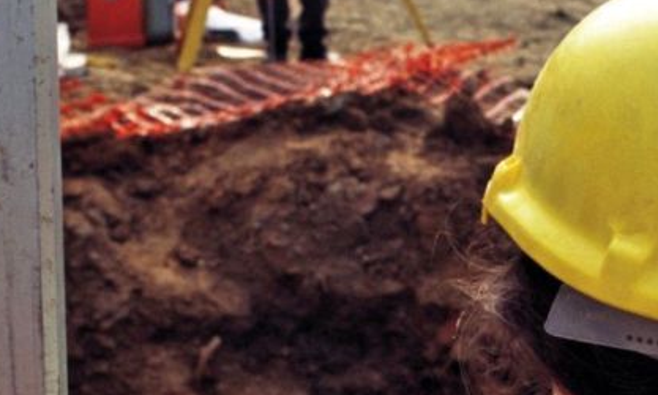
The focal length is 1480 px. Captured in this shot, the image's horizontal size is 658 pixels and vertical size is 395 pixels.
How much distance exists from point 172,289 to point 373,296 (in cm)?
64

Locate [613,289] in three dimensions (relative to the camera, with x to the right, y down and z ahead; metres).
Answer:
(0.26, 0.08, 1.33)

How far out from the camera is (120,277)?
15.9 ft

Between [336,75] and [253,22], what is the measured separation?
6.25ft

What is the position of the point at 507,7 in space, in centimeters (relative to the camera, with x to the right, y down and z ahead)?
(110, -118, 908)

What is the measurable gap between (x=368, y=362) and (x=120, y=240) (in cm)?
96

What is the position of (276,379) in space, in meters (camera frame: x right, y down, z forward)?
(-0.16, 0.57, 4.68)

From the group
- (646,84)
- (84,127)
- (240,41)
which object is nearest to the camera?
(646,84)

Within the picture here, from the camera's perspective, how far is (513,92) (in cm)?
647

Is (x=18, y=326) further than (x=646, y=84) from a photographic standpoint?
Yes

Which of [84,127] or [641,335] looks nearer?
[641,335]

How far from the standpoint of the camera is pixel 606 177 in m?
1.35

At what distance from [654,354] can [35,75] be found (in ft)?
2.26

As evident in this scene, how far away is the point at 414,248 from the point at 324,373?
0.53 m

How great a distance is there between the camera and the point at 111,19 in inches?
307

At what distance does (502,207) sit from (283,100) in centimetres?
436

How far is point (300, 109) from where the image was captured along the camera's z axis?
224 inches

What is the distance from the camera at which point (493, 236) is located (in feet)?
5.39

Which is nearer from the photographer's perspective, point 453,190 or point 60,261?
point 60,261

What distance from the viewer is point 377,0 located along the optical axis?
9.27 m

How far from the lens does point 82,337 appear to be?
4.65 meters

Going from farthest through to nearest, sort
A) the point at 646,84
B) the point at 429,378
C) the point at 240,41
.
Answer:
the point at 240,41 → the point at 429,378 → the point at 646,84

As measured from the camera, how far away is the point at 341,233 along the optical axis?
497cm
